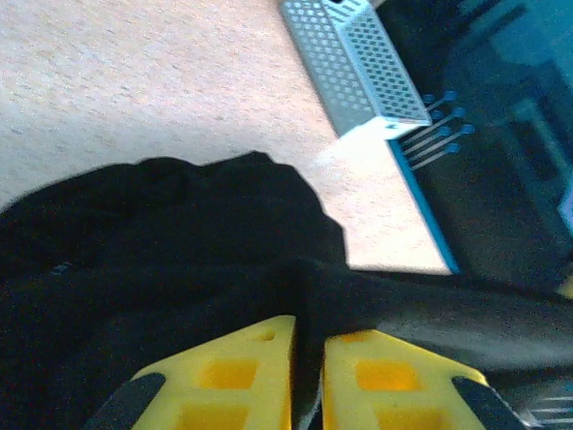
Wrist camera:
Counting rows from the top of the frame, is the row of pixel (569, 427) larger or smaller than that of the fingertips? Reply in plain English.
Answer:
The row number is larger for pixel (569, 427).
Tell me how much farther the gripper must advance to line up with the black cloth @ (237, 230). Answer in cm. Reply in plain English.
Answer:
17.8 cm.
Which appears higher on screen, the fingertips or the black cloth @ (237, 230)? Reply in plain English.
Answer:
In the image, the black cloth @ (237, 230) appears higher than the fingertips.
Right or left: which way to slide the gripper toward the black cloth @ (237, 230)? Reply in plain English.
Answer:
Left.
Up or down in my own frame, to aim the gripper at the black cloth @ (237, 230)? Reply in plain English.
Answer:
Shift down.
